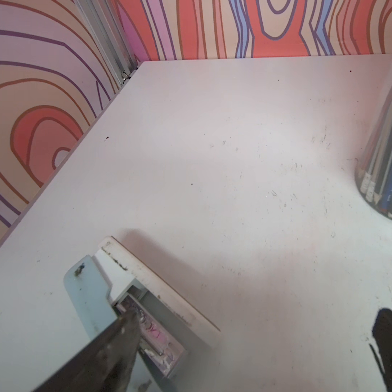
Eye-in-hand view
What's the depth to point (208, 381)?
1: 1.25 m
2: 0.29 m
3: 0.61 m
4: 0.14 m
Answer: 4
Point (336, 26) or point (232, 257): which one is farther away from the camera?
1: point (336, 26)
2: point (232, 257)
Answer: 1
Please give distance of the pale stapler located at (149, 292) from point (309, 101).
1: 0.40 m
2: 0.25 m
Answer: 2
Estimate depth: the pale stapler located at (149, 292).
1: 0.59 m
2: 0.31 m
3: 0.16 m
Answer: 3
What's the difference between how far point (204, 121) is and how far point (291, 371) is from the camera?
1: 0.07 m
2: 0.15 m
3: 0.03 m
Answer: 2
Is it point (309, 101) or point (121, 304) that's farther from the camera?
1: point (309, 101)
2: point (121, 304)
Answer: 1
